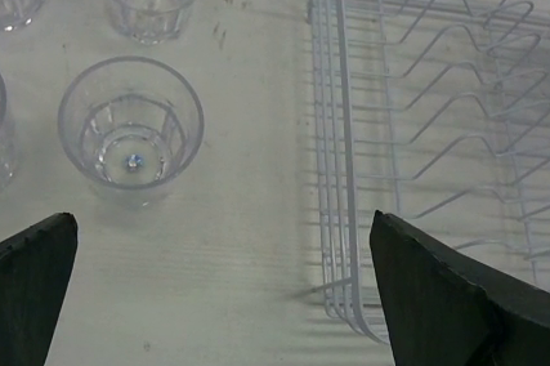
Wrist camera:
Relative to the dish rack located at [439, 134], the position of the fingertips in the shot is lower.
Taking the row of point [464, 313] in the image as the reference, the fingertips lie above it.
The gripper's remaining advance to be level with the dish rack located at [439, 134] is 22.6 centimeters.
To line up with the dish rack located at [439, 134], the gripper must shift right.
